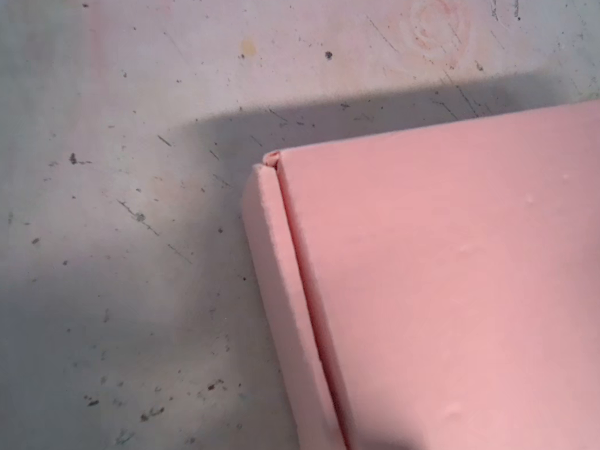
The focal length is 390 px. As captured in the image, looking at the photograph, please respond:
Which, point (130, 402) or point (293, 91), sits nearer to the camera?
point (130, 402)

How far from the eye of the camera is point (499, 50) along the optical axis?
19.5 centimetres

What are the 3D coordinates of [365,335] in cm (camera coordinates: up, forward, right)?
(-2.8, 9.9, 1.7)

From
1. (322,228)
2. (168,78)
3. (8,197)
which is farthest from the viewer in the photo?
(168,78)

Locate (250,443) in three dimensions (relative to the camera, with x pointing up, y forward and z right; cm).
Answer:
(-7.1, 12.7, -1.7)

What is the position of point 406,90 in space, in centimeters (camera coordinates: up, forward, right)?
(5.4, 17.5, 4.7)

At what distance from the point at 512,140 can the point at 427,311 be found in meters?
0.065

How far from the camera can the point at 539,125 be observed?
0.137 metres

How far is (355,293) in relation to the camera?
101mm

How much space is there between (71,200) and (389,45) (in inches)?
5.49

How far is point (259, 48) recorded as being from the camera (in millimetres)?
160

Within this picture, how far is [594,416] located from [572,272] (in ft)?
0.138

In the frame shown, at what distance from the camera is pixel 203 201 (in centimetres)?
14.1

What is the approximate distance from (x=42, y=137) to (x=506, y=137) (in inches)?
6.03

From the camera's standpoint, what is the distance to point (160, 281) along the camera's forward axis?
13.2 centimetres

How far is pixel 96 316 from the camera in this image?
12.4 cm

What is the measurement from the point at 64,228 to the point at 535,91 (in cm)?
21.4

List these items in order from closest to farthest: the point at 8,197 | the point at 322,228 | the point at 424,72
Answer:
the point at 322,228, the point at 8,197, the point at 424,72

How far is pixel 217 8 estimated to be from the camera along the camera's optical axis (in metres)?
0.159

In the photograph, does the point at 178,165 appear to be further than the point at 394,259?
Yes

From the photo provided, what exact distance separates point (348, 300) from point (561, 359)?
0.072m

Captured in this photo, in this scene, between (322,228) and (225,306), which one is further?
(225,306)

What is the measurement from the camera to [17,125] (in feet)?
0.430
